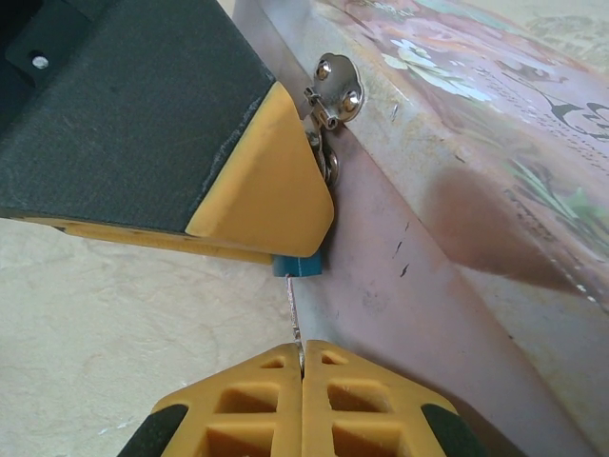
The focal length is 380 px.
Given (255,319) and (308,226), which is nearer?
(308,226)

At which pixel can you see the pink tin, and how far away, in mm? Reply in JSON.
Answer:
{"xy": [457, 114], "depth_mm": 76}

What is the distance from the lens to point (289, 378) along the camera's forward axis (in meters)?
0.073

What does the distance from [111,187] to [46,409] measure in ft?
0.679

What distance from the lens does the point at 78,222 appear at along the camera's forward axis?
0.062 meters

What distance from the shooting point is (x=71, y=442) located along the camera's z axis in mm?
192

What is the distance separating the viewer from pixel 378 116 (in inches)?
3.16

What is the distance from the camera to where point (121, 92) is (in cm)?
6.4

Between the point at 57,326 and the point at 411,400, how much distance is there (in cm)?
24.3

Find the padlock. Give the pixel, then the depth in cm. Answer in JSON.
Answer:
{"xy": [297, 266], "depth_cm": 10.6}

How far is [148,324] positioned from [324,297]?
0.502 ft

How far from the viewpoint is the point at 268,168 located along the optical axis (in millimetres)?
76

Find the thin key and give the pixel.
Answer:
[293, 319]

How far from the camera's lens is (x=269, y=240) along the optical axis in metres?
0.084

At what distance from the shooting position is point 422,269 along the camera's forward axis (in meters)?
0.080

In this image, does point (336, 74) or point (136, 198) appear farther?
point (336, 74)

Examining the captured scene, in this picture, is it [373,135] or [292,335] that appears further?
[292,335]

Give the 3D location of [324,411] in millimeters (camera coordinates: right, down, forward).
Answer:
(4, 31, 63)

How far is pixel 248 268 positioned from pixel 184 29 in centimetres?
18.4

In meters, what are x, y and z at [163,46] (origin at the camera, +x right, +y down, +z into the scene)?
(-0.025, -0.032, 0.067)
